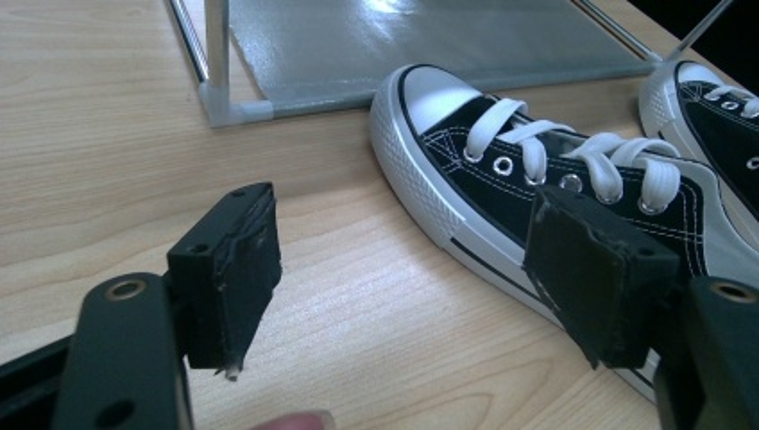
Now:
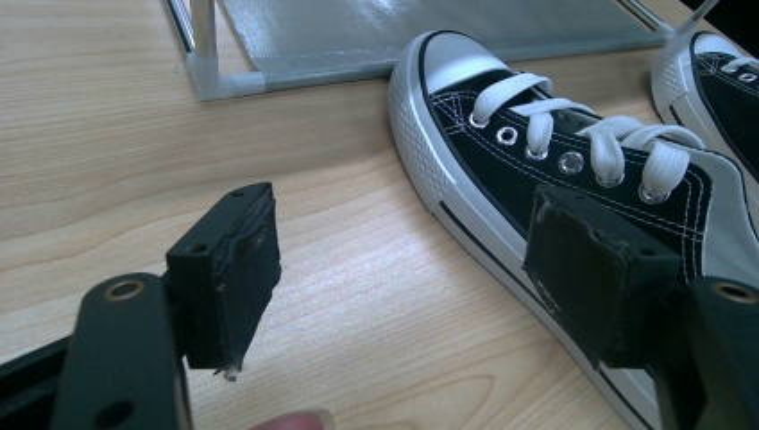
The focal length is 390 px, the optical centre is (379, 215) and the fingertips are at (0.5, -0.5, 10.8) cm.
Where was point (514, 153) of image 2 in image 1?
[514, 182]
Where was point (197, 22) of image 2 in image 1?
[212, 56]
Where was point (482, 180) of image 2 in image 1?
[482, 206]
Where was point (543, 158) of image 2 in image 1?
[542, 184]
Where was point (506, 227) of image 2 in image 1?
[509, 245]
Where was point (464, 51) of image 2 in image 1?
[443, 83]
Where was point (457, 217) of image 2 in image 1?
[455, 239]
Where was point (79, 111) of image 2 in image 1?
[98, 138]
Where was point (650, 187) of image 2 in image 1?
[650, 200]
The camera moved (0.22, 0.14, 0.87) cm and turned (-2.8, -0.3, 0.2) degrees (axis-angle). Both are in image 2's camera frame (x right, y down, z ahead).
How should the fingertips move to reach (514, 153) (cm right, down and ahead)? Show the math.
In image 1: (514, 182)
Lens distortion: small
Corrected for the turn = (514, 182) rotated by (2.8, 0.3, -0.2) degrees = (517, 162)
Disparity in y = 162 − 153 = 9 px, too small to triangulate
Depth ≈ 19.5 cm
Right of the camera = (x − centre x) × depth / focal length = (514 − 379) × 19.5 / 390 = 6.8 cm
Down from the camera = (y − centre y) × depth / focal length = (153 − 215) × 19.5 / 390 = -3.1 cm
Offset = (right, down, depth) − fingertips = (6.8, -3.1, 19.5) − (0.5, -0.5, 10.8) = (6.3, -2.6, 8.7) cm
Would the fingertips close on that exact spot? no
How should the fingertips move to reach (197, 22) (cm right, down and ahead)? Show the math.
In image 1: (212, 56)
Lens distortion: small
Corrected for the turn = (212, 56) rotated by (2.8, 0.3, -0.2) degrees = (210, 34)
Disparity in x = 210 − 197 = 13 px
Pixels from centre = 210 − 379 = -169 px
Depth = (focal length × move right − pixels from centre × move ahead) / disparity = (390 × 0.22 − (-169) × 0.87) / 13 = (85.8 − (-147.03)) / 13 = 232.83 / 13 = 17.9 cm
Right of the camera = (x − centre x) × depth / focal length = (197 − 379) × 17.9 / 390 = -8.4 cm
Down from the camera = (y − centre y) × depth / focal length = (22 − 215) × 17.9 / 390 = -8.9 cm
Offset = (right, down, depth) − fingertips = (-8.4, -8.9, 17.9) − (0.5, -0.5, 10.8) = (-8.9, -8.4, 7.1) cm
Would the fingertips close on that exact spot? no
